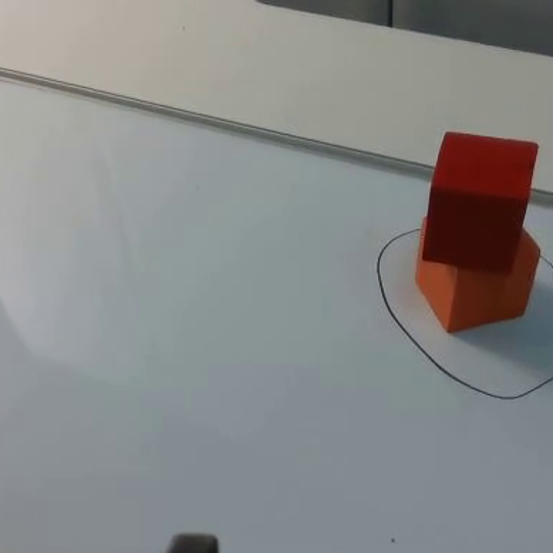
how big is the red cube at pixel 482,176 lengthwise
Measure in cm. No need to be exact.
7cm
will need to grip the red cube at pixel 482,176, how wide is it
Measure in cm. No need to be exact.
5cm
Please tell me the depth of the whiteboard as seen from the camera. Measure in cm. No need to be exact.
53cm
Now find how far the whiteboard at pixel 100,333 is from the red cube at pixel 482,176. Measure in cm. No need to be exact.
24cm
